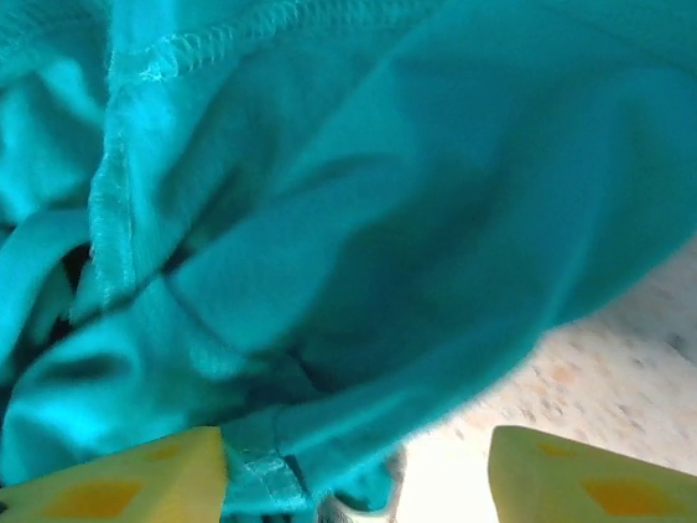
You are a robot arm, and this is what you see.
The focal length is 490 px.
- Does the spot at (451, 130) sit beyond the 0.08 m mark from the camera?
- yes
